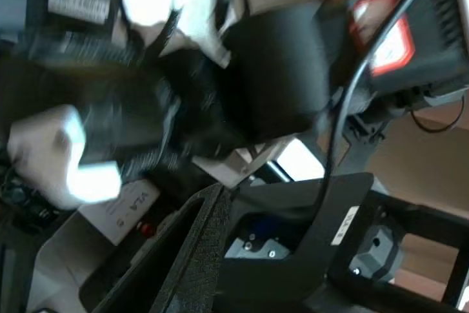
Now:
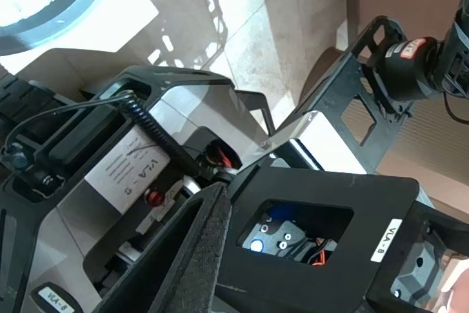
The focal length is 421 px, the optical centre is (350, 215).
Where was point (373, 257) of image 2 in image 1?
[333, 241]
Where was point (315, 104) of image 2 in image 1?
[288, 128]
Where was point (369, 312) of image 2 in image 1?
[332, 290]
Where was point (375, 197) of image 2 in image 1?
[336, 191]
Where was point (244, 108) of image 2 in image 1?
[230, 147]
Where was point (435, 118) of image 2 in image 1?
[420, 149]
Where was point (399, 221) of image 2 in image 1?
[356, 208]
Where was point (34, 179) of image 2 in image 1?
[31, 212]
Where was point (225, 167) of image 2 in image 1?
hidden
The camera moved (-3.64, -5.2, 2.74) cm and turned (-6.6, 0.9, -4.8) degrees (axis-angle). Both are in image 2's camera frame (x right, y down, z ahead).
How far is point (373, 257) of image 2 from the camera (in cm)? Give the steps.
In image 1: (333, 241)
Lens distortion: small
Corrected for the turn = (333, 241) rotated by (6.6, -0.9, 4.8) degrees = (326, 191)
Disparity in y = 191 - 257 = -66 px
Pixels from centre = 191 - 215 = -24 px
Depth = (focal length * move down - pixels from centre * move ahead) / disparity = (421 * (-5.2) - (-24) * 2.74) / (-66) = (-2189.2 - (-65.76)) / (-66) = -2123.44 / (-66) = 32.2 cm
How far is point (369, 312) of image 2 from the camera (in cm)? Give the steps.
In image 1: (332, 290)
Lens distortion: small
Corrected for the turn = (332, 290) rotated by (6.6, -0.9, 4.8) degrees = (322, 239)
Disparity in y = 239 - 312 = -73 px
Pixels from centre = 239 - 215 = 24 px
Depth = (focal length * move down - pixels from centre * move ahead) / disparity = (421 * (-5.2) - 24 * 2.74) / (-73) = (-2189.2 - 65.76) / (-73) = -2254.96 / (-73) = 30.9 cm
